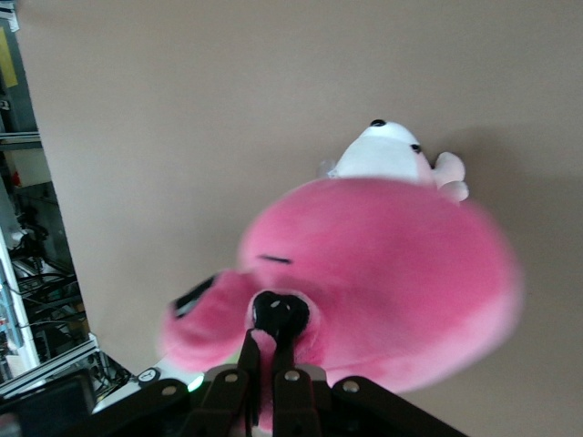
the point at column 36, row 69 depth value	1078 mm.
depth order the point at column 209, row 354 vs the point at column 227, row 108 - farther	The point at column 227, row 108.
the point at column 346, row 364-to-point at column 143, row 330 depth gap	909 mm.
the point at column 547, row 389 distance to camera	427 mm.
the point at column 414, row 225 camera depth	201 mm.
3D distance between the point at column 209, row 354 and the point at column 414, row 225	129 mm.
Euclidean distance the point at column 36, row 69 to the point at column 143, row 330	872 mm.
